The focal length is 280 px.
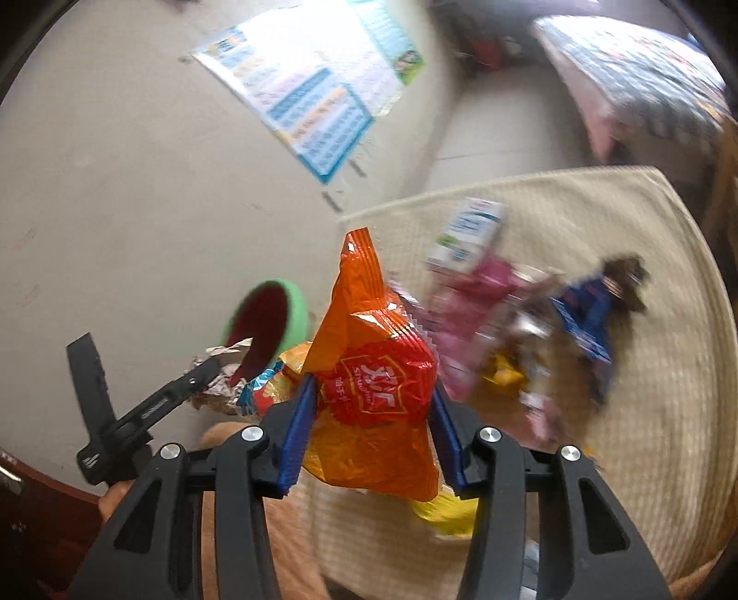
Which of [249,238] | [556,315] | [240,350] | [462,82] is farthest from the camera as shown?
[462,82]

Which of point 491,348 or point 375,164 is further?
point 375,164

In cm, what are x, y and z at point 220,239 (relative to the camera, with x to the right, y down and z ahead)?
(-33.7, -16.3, 56.2)

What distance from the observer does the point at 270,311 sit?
0.540 m

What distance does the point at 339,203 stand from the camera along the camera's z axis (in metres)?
0.827

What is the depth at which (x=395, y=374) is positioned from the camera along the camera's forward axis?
0.320 feet

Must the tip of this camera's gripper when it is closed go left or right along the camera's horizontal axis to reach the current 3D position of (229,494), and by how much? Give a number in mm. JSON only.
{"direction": "left", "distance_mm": 34}

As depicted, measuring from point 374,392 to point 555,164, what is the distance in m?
1.207

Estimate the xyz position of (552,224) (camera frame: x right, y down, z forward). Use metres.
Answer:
(0.217, -0.104, 0.275)

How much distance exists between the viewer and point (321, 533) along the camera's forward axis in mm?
243

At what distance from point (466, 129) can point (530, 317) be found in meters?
1.469

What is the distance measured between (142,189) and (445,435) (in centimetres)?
64.6

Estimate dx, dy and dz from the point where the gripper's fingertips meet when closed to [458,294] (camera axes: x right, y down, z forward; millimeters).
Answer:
(71, -50, 92)

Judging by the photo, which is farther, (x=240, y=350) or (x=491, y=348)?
(x=240, y=350)

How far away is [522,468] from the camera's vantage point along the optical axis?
5.7 centimetres

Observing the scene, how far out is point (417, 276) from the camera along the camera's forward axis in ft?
1.151

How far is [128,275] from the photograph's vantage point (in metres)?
0.408

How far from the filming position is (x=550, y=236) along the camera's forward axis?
27.1cm

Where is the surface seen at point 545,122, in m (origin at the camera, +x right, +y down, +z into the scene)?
(0.864, -0.930, 0.955)

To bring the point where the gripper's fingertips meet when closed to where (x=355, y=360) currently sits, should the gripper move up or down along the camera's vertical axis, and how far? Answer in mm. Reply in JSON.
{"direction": "up", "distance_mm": 19}

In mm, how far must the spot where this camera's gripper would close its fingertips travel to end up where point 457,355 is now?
109

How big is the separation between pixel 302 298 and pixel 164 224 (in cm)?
36.3

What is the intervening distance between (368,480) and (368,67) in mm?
1276

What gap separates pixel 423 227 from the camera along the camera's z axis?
1.265ft

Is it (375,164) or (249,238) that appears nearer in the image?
(249,238)

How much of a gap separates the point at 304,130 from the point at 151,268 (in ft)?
1.827

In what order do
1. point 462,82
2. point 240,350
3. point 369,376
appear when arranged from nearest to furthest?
point 369,376 → point 240,350 → point 462,82
